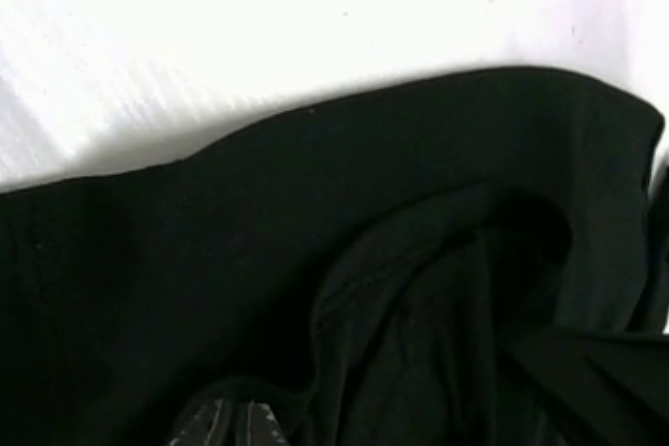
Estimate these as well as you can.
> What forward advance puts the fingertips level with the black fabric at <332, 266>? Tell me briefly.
I'd say 7.0 centimetres.
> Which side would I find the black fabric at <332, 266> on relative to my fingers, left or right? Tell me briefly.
I'm going with right.
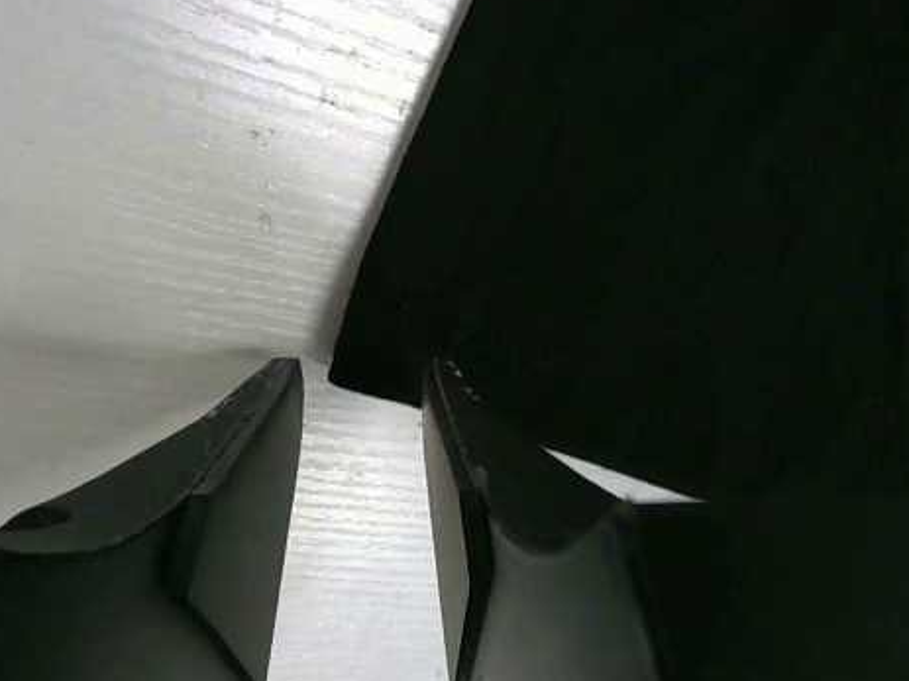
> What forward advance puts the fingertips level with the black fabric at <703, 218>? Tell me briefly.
I'd say 5.5 centimetres.
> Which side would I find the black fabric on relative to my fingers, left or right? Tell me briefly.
I'm going with right.
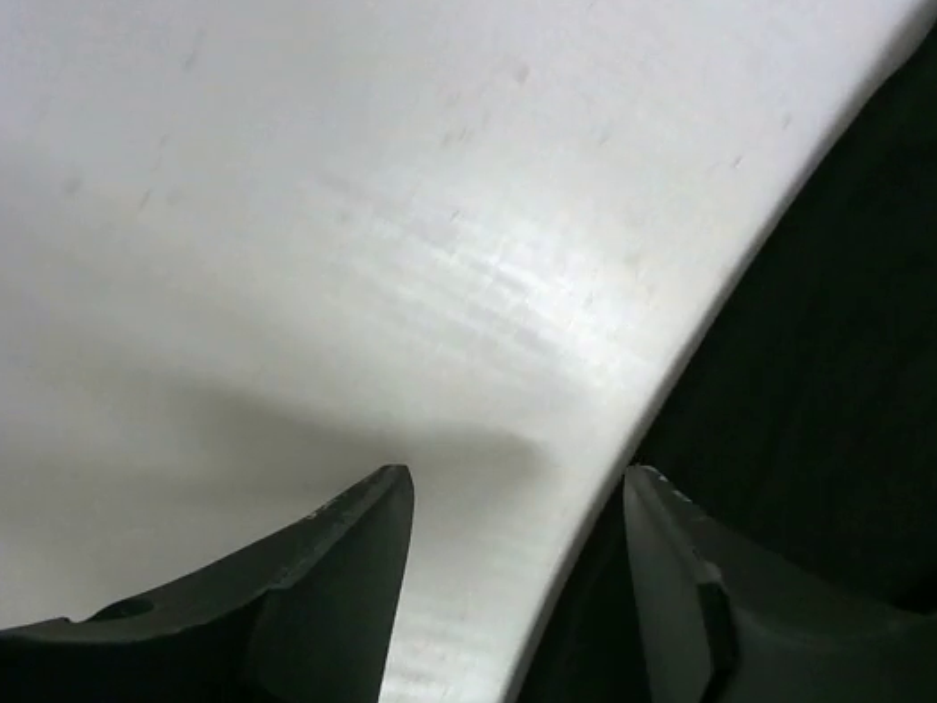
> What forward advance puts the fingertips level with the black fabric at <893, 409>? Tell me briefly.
I'd say 5.5 centimetres.
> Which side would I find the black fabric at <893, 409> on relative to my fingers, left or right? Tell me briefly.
I'm going with right.
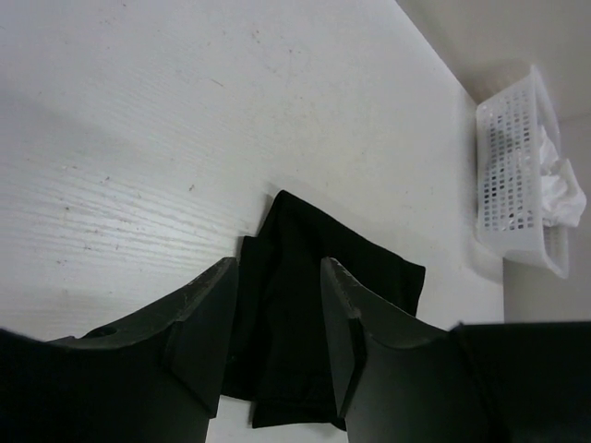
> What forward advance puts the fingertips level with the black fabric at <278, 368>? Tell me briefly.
I'd say 1.2 centimetres.
